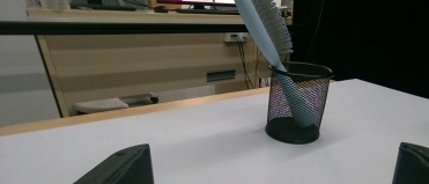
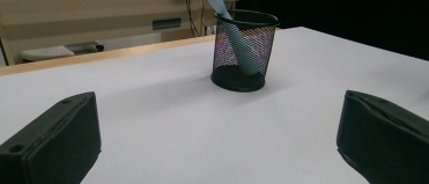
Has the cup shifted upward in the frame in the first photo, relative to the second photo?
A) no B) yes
A
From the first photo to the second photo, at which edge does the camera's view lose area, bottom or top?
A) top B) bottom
A
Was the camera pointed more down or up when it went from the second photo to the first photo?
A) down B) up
B
